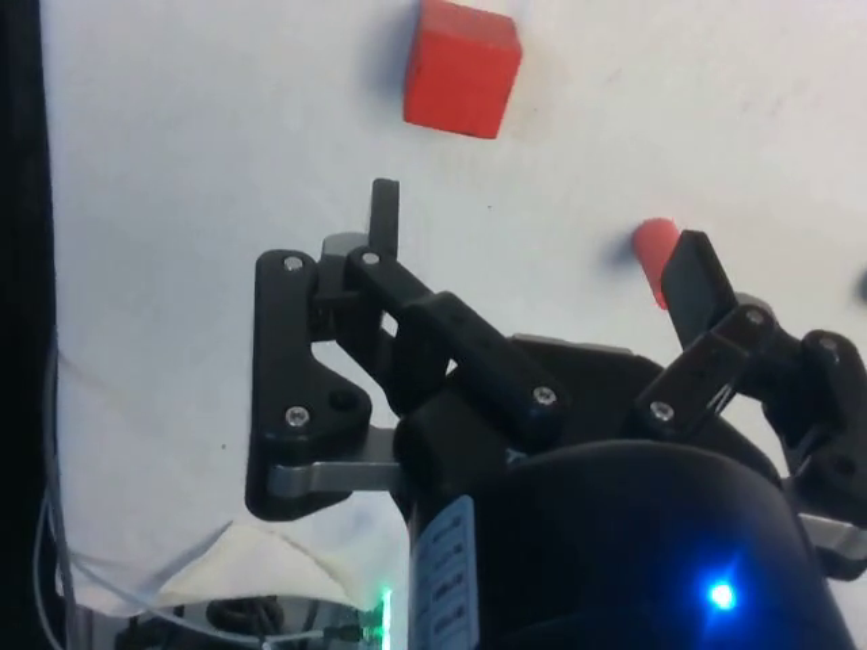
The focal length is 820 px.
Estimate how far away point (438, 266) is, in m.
0.54
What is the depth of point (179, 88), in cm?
46.6
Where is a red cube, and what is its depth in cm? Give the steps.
Position in the image: (463, 67)
Endpoints: (410, 58), (514, 80)
Apparent span = √((514 − 410)² + (80 − 58)²) = 106 px
Actual span ≈ 5.4 cm
Distance = focal length × actual span / apparent span = 820 × 5.4 / 106 = 41.8 cm
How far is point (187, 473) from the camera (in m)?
0.66
